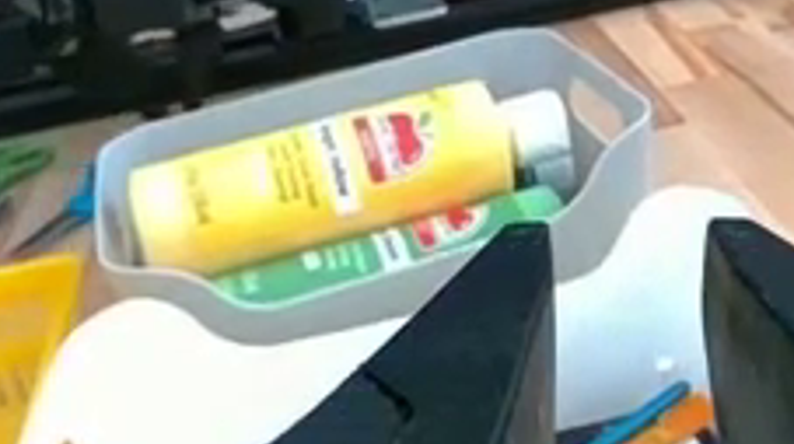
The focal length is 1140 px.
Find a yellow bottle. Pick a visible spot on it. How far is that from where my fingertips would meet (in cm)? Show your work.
Where the fingertips would meet: at (651, 294), depth ≈ 10.9 cm
Yellow bottle: at (271, 197), depth ≈ 39.9 cm
Ahead = object depth − fingertip depth = 39.9 − 10.9 = 29.0 cm
Right of the fingertips ≈ -10.5 cm
Down from the fingertips ≈ 1.6 cm
Straight-line distance = √(ahead² + right² + down²) = √(29.0² + (-10.5)² + 1.6²) = 30.9 cm
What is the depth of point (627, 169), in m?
0.390
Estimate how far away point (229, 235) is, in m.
0.393
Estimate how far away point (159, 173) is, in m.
0.402
